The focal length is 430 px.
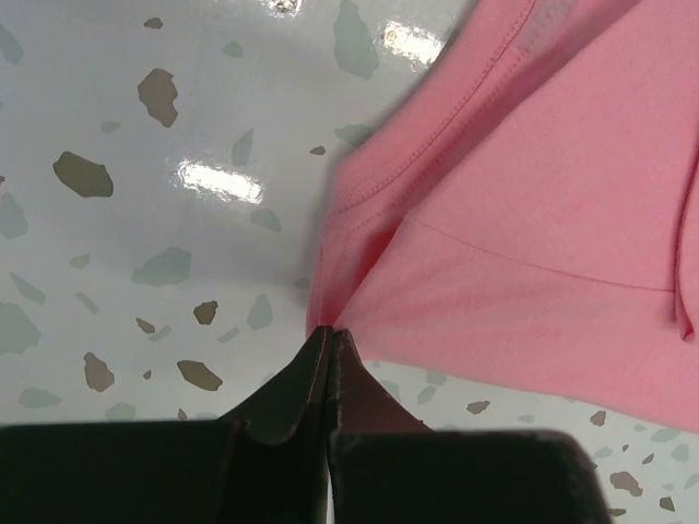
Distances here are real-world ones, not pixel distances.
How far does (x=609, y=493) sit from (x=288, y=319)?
0.721ft

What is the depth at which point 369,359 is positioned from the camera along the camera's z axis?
0.188m

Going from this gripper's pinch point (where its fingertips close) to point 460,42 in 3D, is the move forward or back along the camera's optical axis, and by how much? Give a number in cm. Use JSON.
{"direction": "back", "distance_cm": 1.8}

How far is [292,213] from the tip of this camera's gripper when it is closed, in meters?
0.046

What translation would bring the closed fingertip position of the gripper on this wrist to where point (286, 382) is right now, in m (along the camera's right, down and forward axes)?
(-0.007, 0.001, -0.055)

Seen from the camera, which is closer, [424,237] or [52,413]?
[424,237]

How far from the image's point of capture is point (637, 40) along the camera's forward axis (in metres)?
0.133

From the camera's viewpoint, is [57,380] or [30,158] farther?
[57,380]

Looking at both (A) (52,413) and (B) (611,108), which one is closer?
(B) (611,108)

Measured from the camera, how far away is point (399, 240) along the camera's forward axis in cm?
15.4

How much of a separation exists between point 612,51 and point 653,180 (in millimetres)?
51

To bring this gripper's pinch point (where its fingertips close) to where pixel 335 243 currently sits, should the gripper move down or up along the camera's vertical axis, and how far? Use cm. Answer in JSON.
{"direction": "up", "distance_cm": 3.2}

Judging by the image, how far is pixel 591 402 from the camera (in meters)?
0.207

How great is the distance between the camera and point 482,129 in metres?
0.142

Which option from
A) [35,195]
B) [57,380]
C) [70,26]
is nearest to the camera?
[70,26]

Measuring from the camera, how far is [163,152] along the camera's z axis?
5.57 inches

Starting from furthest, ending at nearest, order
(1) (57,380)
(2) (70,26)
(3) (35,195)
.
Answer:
(1) (57,380) → (3) (35,195) → (2) (70,26)

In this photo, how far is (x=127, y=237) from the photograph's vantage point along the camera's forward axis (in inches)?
6.06

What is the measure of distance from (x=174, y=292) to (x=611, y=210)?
0.170 m

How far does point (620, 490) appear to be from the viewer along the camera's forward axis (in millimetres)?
245

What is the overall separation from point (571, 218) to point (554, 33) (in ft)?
0.211

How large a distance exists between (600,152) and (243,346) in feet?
0.512

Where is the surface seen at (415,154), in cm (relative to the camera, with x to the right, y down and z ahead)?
(2.0, -3.8, 14.4)

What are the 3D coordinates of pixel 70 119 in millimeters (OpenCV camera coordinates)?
(-92, -47, 135)

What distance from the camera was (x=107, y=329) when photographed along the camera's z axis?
6.72 inches

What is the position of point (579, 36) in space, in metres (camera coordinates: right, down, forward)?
(0.070, -0.072, 0.132)

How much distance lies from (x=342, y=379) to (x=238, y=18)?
0.356 feet
